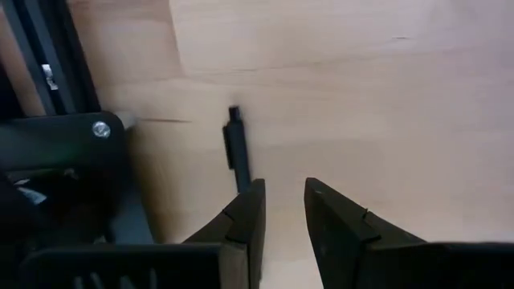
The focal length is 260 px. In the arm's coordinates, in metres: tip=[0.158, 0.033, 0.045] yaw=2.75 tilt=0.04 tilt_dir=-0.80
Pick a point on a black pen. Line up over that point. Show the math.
Black pen: pixel (237, 150)
Going straight down, the gripper lands at: (279, 145)
Error right in the image: about -0.026 m
Error up in the image: about -0.002 m
Image right, in the arm's axes = (cos(yaw), sin(yaw)) = (cos(2.75), sin(2.75)) = (-0.924, 0.382)
Image up, in the arm's axes = (-sin(yaw), cos(yaw)) = (-0.382, -0.924)
Move = error right * image right + error up * image up = -0.026 * (-0.924, 0.382) + (-0.002) * (-0.382, -0.924) = (0.025, -0.008) m
Target = tip + move = (0.158, 0.033) + (0.025, -0.008) = (0.183, 0.025) m
Length of the move = sqrt(0.025^2 + (-0.008)^2) = 0.026 m
Lined up before the move (within 0.02 m)? 0.026 >= 0.02, so no
